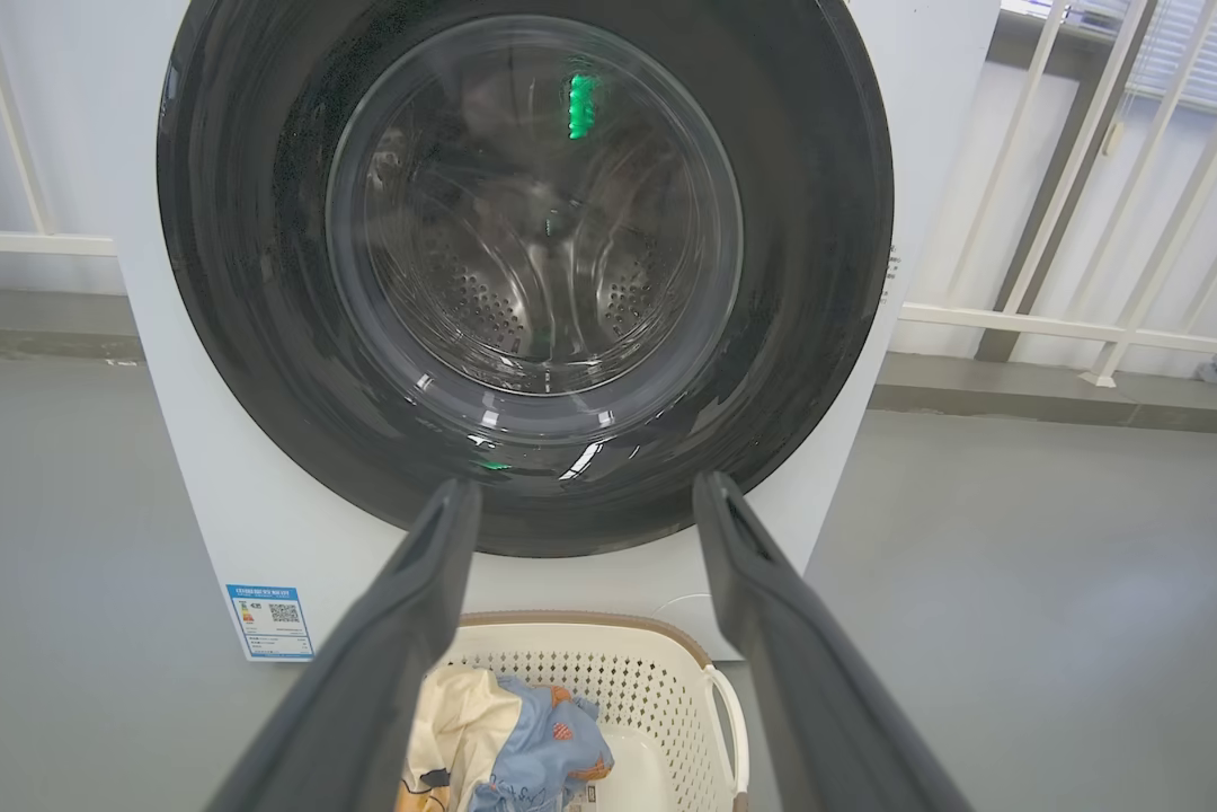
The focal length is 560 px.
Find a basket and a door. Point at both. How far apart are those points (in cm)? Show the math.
Basket: at (604, 665), depth ~ 53.4 cm
Door: at (818, 227), depth ~ 35.8 cm
Gap in the image plane ~ 39.2 cm
Depth gap = 53.4 - 35.8 = 17.6 cm
Total distance = sqrt(gap in the image plane**2 + depth gap**2) = sqrt(39.2**2 + 17.6**2) = 43.0 cm
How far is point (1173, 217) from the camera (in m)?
1.117
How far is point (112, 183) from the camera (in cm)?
35.2
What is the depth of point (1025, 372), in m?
1.295
